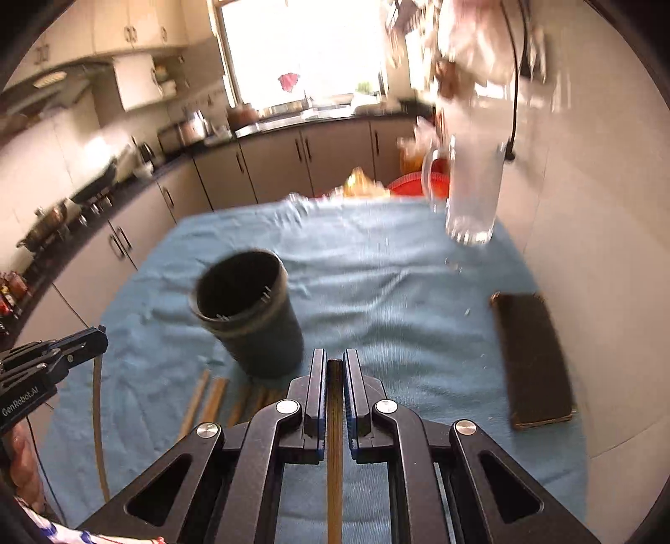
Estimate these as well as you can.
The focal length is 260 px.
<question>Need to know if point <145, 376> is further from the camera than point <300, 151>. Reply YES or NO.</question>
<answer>NO</answer>
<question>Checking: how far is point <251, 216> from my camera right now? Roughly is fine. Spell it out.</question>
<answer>Fifty-one centimetres</answer>
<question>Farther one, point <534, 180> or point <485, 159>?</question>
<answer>Point <534, 180></answer>
